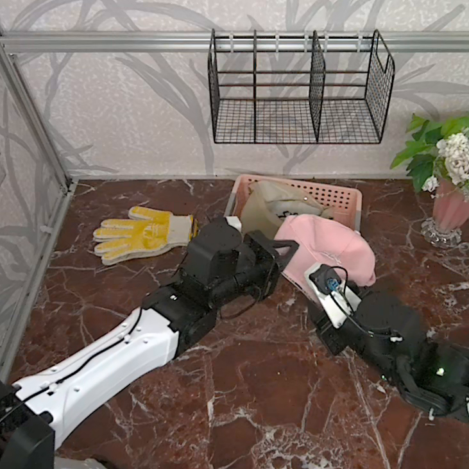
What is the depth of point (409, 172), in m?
0.930
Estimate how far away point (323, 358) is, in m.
0.931
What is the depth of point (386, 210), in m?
1.180
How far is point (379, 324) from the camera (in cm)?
55.8
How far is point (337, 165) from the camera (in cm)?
125.2
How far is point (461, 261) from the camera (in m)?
1.071
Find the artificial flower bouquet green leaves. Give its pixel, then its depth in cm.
(462, 153), 85.5 cm
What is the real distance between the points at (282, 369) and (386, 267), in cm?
33.9
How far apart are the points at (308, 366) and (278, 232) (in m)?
0.285
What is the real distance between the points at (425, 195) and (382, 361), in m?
0.411
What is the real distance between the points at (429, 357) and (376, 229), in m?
0.536
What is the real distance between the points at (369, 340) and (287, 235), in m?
0.273
